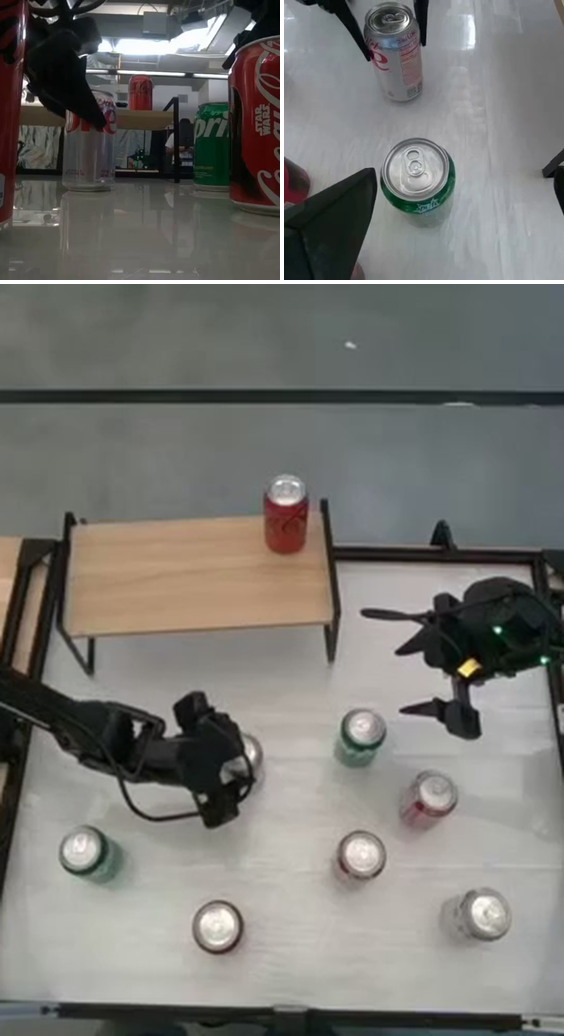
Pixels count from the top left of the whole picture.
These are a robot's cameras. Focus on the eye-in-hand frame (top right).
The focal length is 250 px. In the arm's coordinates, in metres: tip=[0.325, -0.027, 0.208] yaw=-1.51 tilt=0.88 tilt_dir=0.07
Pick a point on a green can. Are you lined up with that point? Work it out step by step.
Green can: pixel (418, 175)
Spot straight below the gripper: (450, 246)
Error right in the picture ≈ -0.030 m
Error up in the picture ≈ 0.039 m
Picture right, in the arm's axes = (cos(yaw), sin(yaw)) = (cos(-1.51), sin(-1.51)) = (0.061, -0.998)
Picture up, in the arm's axes = (-sin(yaw), cos(yaw)) = (0.998, 0.061)
Move = error right × picture right + error up × picture up = -0.030 × (0.061, -0.998) + 0.039 × (0.998, 0.061) = (0.037, 0.032) m
Goal = tip + move = (0.325, -0.027) + (0.037, 0.032) = (0.362, 0.005) m
Distance to move = √(0.037² + 0.032²) = 0.049 m
Lined up (within 0.02 m)? 0.049 ≥ 0.02, so no
